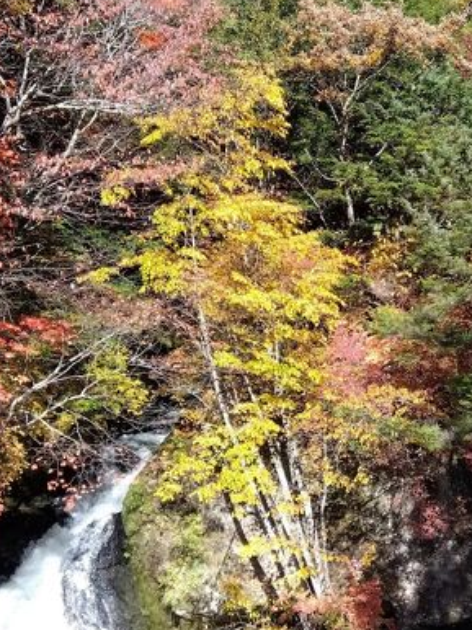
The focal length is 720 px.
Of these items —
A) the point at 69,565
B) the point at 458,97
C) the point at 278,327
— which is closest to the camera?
the point at 278,327

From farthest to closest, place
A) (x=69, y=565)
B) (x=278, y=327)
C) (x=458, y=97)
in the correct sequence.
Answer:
(x=458, y=97) > (x=69, y=565) > (x=278, y=327)

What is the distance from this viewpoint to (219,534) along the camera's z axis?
44.7ft

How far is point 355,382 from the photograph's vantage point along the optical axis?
12.6m

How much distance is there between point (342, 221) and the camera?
19.4 m

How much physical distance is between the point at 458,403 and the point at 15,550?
906 centimetres

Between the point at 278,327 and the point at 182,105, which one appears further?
the point at 182,105

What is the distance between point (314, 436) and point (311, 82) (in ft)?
32.2

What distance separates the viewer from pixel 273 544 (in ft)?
39.9

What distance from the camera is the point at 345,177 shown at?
17.6 m

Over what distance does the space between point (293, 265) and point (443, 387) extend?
3.60 meters

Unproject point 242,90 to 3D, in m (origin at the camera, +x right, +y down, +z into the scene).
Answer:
(0.20, -4.20, 14.07)

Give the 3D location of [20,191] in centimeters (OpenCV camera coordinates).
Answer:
(-435, -249, 1587)

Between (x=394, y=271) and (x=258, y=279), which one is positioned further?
(x=394, y=271)

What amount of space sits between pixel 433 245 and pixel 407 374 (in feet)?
8.10

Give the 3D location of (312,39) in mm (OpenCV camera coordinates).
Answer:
(1966, -6687, 18094)

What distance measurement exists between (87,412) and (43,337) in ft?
6.92

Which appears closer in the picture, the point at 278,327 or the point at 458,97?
the point at 278,327

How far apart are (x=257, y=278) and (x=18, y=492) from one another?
267 inches

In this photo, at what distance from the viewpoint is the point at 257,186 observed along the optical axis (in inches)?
701

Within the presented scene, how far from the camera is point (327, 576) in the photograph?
41.5 ft

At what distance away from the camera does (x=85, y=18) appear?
55.9 ft

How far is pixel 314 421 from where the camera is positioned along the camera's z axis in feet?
40.8
